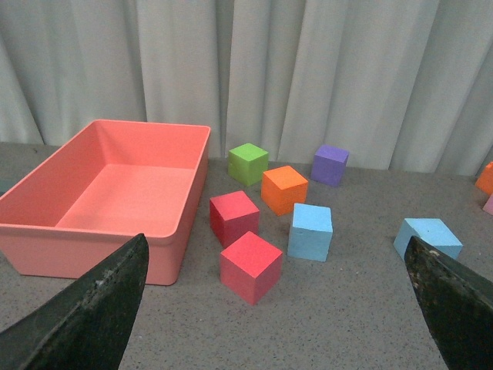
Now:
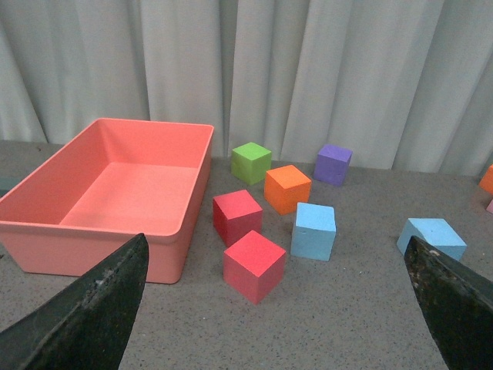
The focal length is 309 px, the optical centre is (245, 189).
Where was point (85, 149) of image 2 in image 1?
[82, 151]
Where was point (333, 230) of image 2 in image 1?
[329, 230]
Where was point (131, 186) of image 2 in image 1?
[128, 188]
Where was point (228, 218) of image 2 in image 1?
[225, 219]
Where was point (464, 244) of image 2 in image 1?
[460, 244]
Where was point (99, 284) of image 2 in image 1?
on the gripper
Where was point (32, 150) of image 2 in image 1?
[29, 152]
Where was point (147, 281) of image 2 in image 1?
[146, 282]
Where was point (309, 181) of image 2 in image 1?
[306, 182]
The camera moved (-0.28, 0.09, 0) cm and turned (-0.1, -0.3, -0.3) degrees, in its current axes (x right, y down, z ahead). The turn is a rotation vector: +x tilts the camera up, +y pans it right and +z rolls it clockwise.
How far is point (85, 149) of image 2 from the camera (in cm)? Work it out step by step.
Same point in image 1: (82, 151)
Lens distortion: small
With the camera's turn undone = (82, 151) rotated by (0.1, 0.3, 0.3) degrees = (84, 150)
Disparity in x = 84 − 85 = -1 px, too small to triangulate
Depth ≈ 57.9 cm
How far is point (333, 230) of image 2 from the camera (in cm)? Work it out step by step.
Same point in image 1: (329, 230)
Lens distortion: small
With the camera's turn undone = (329, 230) rotated by (0.1, 0.3, 0.3) degrees = (331, 230)
Disparity in x = 331 − 333 = -2 px, too small to triangulate
Depth ≈ 44.0 cm
